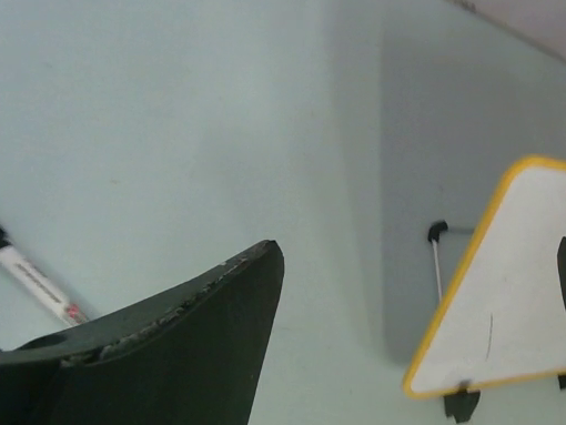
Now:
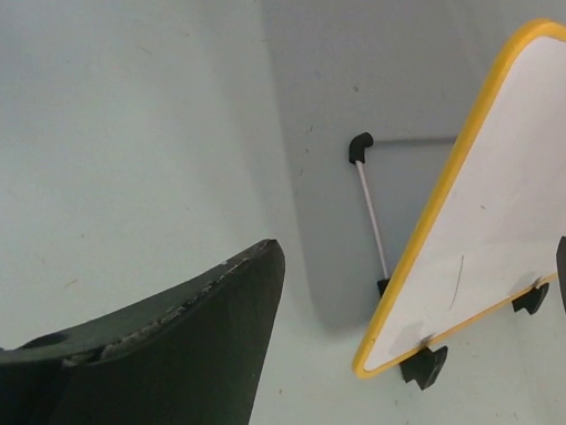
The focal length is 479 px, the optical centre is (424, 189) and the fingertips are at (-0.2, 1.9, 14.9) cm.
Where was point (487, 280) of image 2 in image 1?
[520, 343]
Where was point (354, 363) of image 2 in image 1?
[403, 382]
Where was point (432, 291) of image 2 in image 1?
[466, 340]
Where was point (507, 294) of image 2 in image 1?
[548, 367]
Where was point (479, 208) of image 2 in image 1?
[503, 279]
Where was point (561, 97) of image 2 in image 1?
[563, 206]
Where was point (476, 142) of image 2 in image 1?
[488, 233]
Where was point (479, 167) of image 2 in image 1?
[495, 249]
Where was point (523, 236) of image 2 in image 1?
[550, 311]
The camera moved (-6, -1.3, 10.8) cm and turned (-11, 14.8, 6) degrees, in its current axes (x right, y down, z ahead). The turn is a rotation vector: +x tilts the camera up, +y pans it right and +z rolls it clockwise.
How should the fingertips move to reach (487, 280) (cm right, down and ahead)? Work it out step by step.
In image 1: (520, 343)
Lens distortion: small
Without the rotation = (520, 343) rotated by (11, -14.8, -6) degrees = (403, 240)
Shift in x = 403 - 487 = -84 px
Pixels from centre = 403 - 424 = -21 px
Depth = (focal length * move right - pixels from centre * move ahead) / shift = (479 * (-6) - (-21) * 10.8) / (-84) = (-2874 - (-226.8)) / (-84) = -2647.2 / (-84) = 31.5 cm
Right of the camera = (x - centre x) * depth / focal length = (487 - 424) * 31.5 / 479 = 4.1 cm
Down from the camera = (y - centre y) * depth / focal length = (280 - 189) * 31.5 / 479 = 6.0 cm
Offset = (right, down, depth) - fingertips = (4.1, 6.0, 31.5) - (-0.2, 1.9, 14.9) = (4.3, 4.1, 16.6) cm
Between the fingers? no
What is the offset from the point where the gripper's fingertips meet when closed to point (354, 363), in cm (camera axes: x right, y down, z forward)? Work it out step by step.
In image 1: (403, 382)
Lens distortion: small
Without the rotation = (403, 382) rotated by (11, -14.8, -6) degrees = (295, 294)
Shift in y = 294 - 363 = -69 px
Pixels from centre = 294 - 189 = 105 px
Depth = (focal length * move down - pixels from centre * move ahead) / shift = (479 * (-1.3) - 105 * 10.8) / (-69) = (-622.7 - 1134) / (-69) = -1756.7 / (-69) = 25.5 cm
Right of the camera = (x - centre x) * depth / focal length = (354 - 424) * 25.5 / 479 = -3.7 cm
Down from the camera = (y - centre y) * depth / focal length = (363 - 189) * 25.5 / 479 = 9.3 cm
Offset = (right, down, depth) - fingertips = (-3.7, 9.3, 25.5) - (-0.2, 1.9, 14.9) = (-3.5, 7.4, 10.6) cm
Between the fingers? no
